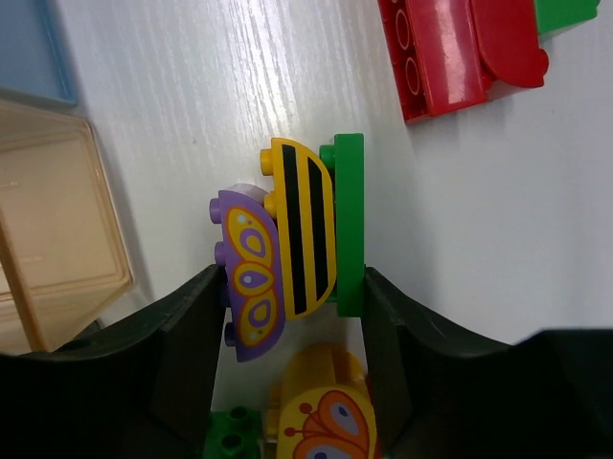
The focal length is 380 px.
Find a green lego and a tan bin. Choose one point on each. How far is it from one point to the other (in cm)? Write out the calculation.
Green lego: pixel (343, 157), depth ~ 12.3 cm
Tan bin: pixel (62, 252), depth ~ 15.8 cm
Offset in the image plane ~ 12.1 cm
Depth offset = 15.8 - 12.3 = 3.5 cm
Distance = sqrt(offset in the image plane**2 + depth offset**2) = sqrt(12.1**2 + 3.5**2) = 12.6 cm
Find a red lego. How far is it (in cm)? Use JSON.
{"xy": [454, 48], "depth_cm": 11.8}
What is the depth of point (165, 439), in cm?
8.5
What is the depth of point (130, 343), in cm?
7.5
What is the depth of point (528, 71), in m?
0.120
